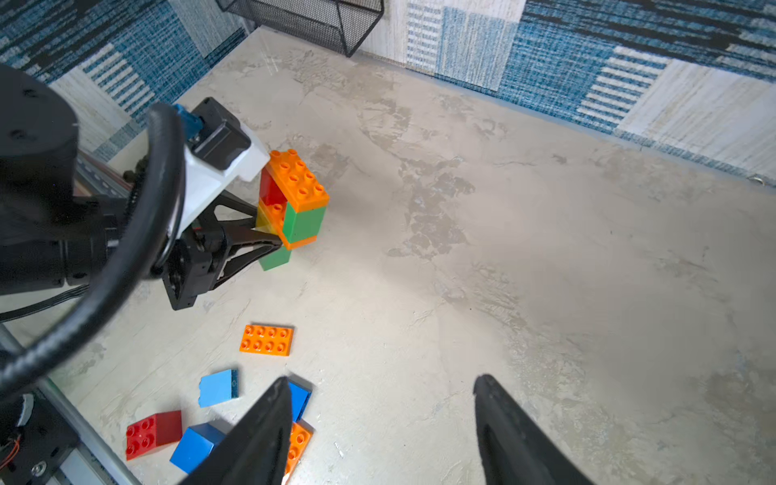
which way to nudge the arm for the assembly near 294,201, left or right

left

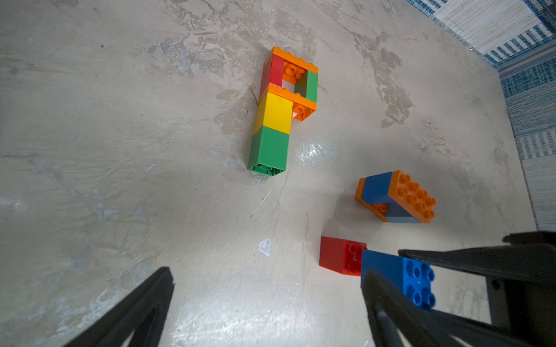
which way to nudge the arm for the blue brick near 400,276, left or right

right

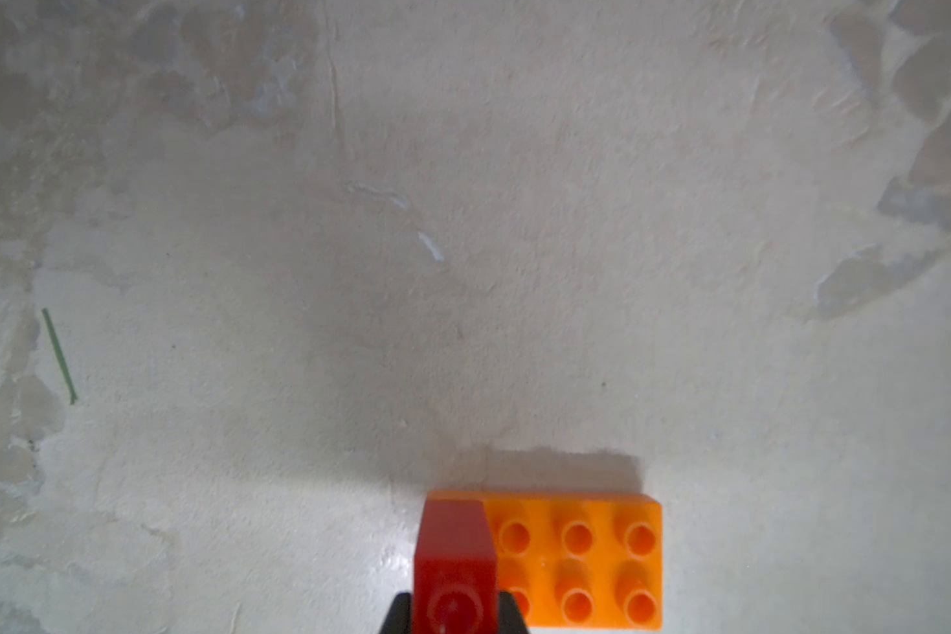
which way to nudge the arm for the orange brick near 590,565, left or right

right

